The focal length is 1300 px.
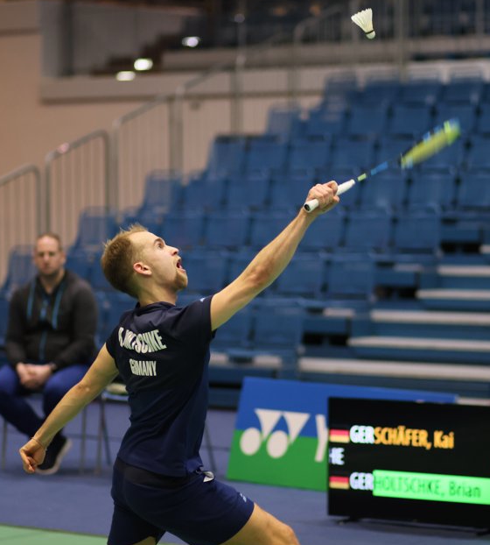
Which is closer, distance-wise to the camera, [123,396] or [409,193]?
[123,396]

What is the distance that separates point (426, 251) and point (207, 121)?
16.1ft

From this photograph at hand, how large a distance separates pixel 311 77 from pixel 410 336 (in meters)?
5.36

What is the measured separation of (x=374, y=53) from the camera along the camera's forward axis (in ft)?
57.2

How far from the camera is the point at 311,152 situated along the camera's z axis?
49.4 ft

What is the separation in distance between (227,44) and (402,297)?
24.9 feet

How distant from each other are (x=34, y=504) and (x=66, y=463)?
147 centimetres

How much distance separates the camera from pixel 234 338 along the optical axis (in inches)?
502

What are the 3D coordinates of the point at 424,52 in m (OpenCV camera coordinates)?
(2.45, -3.00, 17.68)

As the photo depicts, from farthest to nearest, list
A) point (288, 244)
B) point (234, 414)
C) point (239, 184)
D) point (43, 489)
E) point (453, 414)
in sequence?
point (239, 184)
point (234, 414)
point (43, 489)
point (453, 414)
point (288, 244)

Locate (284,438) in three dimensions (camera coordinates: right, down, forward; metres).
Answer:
(0.27, 1.13, 8.78)

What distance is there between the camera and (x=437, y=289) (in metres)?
13.2

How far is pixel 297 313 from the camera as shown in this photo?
40.6 feet

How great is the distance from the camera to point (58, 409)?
4.82m

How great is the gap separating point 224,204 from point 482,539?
27.3 feet

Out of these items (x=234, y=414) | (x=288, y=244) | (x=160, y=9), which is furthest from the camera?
(x=160, y=9)

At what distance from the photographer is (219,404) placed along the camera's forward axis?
12.5 m

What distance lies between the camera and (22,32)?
18655 millimetres

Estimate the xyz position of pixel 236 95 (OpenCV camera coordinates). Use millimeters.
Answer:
(-108, -2304, 16869)

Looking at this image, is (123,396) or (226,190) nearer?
(123,396)

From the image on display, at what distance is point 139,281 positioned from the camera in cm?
466

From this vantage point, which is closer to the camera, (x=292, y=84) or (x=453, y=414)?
(x=453, y=414)

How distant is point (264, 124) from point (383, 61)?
1.81 metres
